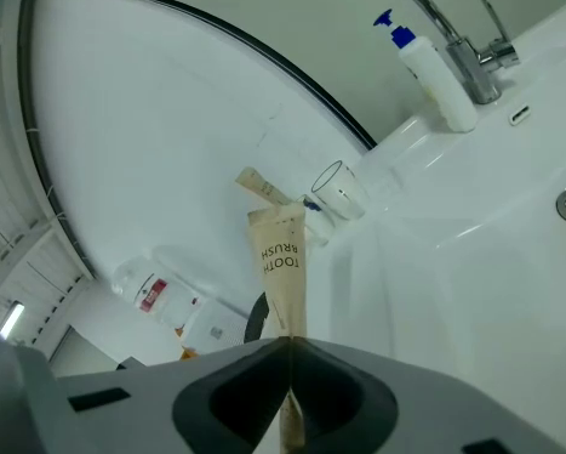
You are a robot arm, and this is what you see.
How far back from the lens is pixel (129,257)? 1.093 m.
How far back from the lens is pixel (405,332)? 0.132 m.
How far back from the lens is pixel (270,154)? 0.410 m.
